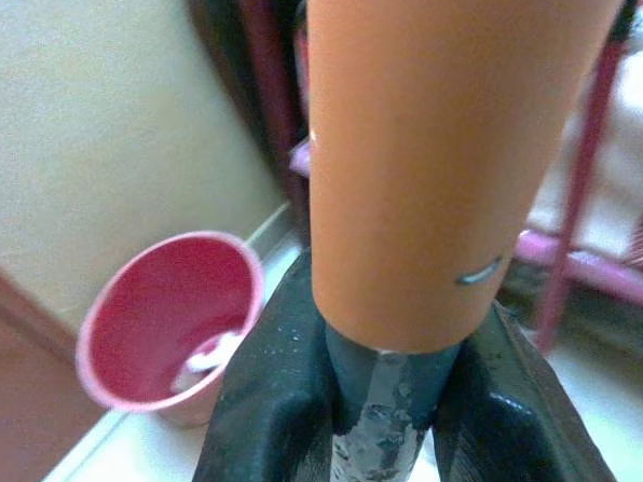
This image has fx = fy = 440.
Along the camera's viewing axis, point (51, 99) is 22.5 inches out.
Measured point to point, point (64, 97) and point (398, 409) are 25.9 inches apart.
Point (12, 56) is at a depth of 20.5 inches.
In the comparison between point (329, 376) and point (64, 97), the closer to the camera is point (329, 376).
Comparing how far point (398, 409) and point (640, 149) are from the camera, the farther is point (640, 149).
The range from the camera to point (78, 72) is 23.0 inches.
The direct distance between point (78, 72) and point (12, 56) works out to 3.0 inches.
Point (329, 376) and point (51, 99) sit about 25.4 inches from each other.
